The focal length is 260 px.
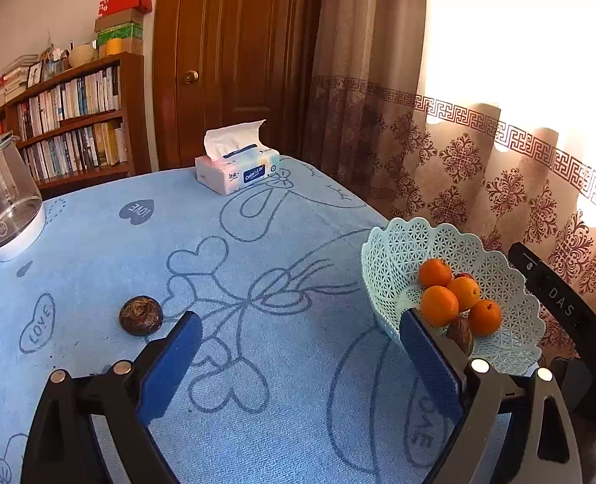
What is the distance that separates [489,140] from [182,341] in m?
0.76

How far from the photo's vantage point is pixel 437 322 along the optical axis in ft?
0.69

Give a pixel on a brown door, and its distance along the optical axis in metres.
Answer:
[236, 45], 0.975 metres

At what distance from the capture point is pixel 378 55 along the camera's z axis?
743 millimetres

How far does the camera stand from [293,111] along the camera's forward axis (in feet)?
4.09

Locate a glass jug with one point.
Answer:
(2, 201)

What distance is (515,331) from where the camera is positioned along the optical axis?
19.2 centimetres

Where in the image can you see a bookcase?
(74, 121)

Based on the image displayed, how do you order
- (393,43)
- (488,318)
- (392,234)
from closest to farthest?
(488,318) → (392,234) → (393,43)

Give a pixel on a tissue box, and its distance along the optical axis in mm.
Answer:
[238,172], 404 mm

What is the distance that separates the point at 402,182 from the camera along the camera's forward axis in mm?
793

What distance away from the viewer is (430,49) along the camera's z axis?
1.748ft

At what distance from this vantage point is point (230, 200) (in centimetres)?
39.0

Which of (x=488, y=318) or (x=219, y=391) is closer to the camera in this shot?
(x=219, y=391)

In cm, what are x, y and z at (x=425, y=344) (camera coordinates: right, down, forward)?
(4.7, 3.8, 8.3)

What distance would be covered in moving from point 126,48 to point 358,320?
1292 mm

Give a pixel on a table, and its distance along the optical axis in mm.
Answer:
(261, 384), 179 mm

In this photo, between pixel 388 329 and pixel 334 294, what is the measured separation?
98mm

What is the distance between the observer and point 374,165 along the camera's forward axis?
0.97 meters

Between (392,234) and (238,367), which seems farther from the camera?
(392,234)

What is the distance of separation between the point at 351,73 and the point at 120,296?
96.5 cm

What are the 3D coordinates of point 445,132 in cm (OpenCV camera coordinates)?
(39.4, -29.1, 57.2)
